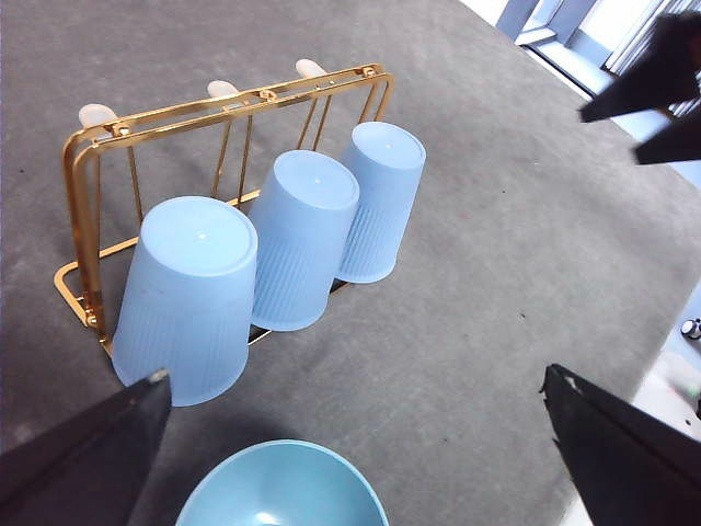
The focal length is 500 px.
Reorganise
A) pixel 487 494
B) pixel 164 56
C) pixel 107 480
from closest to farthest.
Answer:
pixel 107 480 → pixel 487 494 → pixel 164 56

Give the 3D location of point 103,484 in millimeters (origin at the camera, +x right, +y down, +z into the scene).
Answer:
(-48, 42, 95)

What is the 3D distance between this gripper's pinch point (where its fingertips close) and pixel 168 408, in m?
0.05

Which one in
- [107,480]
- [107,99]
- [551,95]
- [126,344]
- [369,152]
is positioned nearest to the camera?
[107,480]

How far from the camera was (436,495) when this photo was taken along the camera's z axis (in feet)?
1.21

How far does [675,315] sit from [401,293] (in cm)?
35.6

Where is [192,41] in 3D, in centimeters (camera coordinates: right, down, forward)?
(-20.0, -26.8, 60.3)

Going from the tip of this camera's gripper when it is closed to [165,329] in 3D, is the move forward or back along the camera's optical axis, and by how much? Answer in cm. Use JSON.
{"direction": "forward", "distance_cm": 13.8}

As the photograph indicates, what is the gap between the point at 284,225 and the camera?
299mm

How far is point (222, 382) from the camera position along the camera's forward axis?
0.31m

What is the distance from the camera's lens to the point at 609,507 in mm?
95

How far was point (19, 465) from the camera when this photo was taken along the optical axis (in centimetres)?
8.0

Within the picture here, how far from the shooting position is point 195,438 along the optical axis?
1.108 feet

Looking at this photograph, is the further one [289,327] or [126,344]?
[289,327]

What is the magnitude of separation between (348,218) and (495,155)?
428 mm

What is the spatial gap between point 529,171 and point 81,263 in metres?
0.56

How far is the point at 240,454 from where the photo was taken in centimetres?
28.4

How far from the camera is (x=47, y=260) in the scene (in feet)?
1.24

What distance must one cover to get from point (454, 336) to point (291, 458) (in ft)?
0.69

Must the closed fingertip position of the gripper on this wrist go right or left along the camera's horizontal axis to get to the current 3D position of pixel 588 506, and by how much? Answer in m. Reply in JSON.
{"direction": "right", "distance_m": 0.046}

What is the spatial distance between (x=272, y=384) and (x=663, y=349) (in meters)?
0.44

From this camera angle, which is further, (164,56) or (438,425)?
(164,56)

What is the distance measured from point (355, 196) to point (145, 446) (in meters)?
0.22

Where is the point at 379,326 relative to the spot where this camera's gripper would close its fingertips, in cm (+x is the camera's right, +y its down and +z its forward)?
(1.8, 2.6, 31.9)

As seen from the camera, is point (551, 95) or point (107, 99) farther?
point (551, 95)

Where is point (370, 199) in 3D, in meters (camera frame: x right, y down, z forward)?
(0.009, -0.045, 0.353)

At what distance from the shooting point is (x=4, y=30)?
509mm
